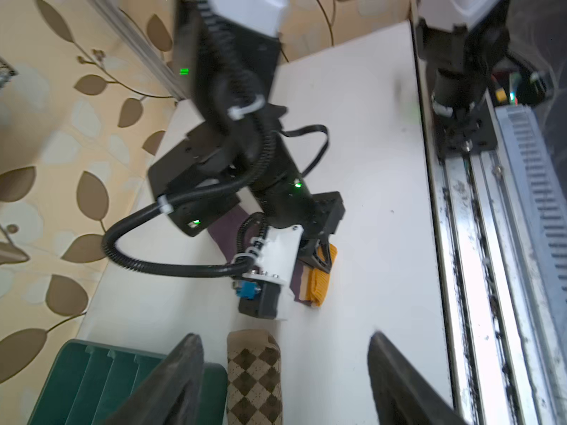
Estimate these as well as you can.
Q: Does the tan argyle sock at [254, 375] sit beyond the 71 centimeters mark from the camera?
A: nope
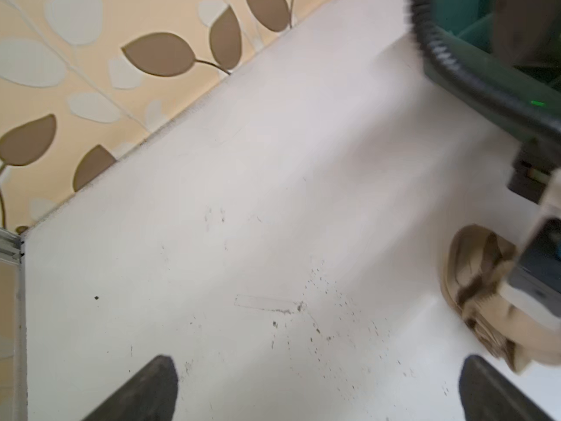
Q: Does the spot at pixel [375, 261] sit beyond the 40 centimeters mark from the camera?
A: nope
